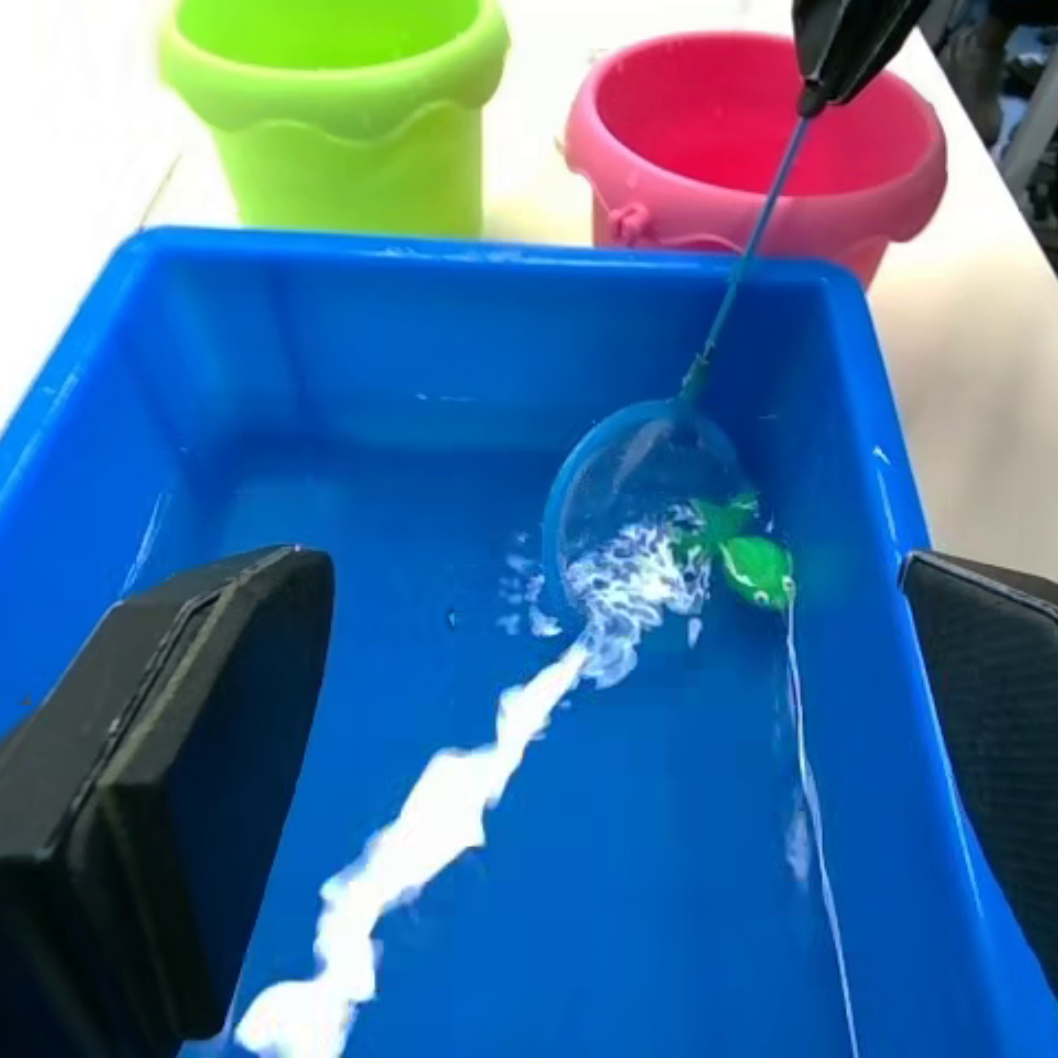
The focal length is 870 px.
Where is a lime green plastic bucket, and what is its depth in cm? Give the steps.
Pixel: (338, 104)
Opposite edges: (201, 117), (479, 117)
Size in pixels = 479 − 201 = 278 px
Real size ≈ 7.9 cm
Distance = focal length × real size ÷ size in pixels = 870 × 7.9 ÷ 278 = 24.7 cm
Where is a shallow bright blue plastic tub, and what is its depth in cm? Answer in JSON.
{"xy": [371, 402], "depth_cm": 23.7}
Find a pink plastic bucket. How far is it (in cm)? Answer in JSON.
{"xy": [679, 122], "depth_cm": 27.3}
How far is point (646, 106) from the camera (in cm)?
26.5
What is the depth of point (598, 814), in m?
0.186
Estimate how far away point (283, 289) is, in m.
0.217
